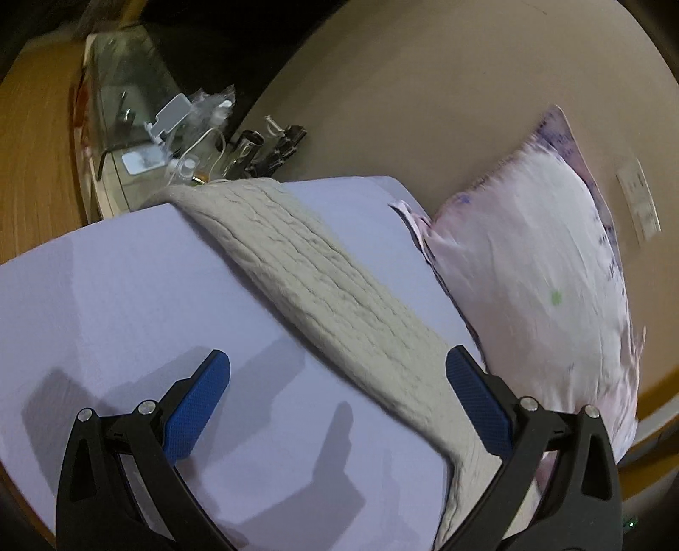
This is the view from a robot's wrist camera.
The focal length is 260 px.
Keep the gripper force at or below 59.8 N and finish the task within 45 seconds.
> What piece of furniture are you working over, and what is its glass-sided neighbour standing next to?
A bed; the glass-sided table stands beside it
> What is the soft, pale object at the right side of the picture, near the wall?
A pillow
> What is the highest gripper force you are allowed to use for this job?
You may use at most 59.8 N of gripper force.
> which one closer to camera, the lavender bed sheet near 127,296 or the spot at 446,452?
The lavender bed sheet near 127,296
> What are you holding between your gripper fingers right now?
Nothing
